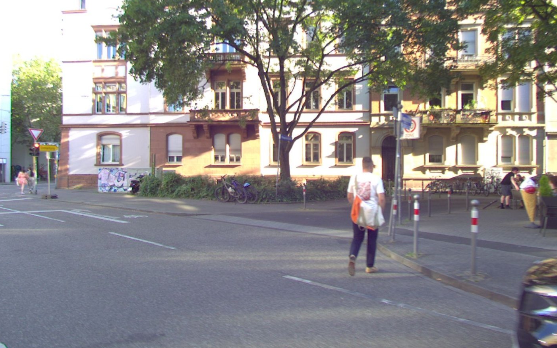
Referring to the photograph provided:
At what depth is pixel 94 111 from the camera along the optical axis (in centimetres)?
3035

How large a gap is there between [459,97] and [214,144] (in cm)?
1784

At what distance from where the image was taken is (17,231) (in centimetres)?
1001

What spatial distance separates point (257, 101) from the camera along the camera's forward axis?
95.2ft

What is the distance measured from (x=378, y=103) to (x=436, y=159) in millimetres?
5776

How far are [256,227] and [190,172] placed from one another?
1863 cm

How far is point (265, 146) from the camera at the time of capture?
1148 inches

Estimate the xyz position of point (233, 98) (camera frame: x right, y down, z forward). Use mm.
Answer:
(-3981, -6506, 34915)

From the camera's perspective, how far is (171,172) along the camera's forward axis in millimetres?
25744

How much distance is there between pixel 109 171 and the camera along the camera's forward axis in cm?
2544

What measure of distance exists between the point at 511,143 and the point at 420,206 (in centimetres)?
2531

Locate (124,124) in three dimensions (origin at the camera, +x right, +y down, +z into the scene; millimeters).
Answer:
(-11780, -3689, 29967)

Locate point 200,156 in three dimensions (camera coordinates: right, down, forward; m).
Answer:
(-5.82, -1.27, 29.36)

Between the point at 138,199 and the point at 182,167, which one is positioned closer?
the point at 138,199

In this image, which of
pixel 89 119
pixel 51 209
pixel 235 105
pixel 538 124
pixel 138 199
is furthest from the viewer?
pixel 235 105

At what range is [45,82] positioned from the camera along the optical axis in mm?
56203

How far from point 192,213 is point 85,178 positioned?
62.7ft

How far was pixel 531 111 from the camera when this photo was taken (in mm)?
27888

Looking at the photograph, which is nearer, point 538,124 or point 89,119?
point 538,124

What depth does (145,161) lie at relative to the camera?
29.8 metres

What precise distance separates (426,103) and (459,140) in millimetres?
3358

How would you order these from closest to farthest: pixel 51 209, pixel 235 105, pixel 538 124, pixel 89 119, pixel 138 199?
pixel 51 209
pixel 138 199
pixel 538 124
pixel 89 119
pixel 235 105

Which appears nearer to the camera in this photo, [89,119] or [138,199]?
[138,199]
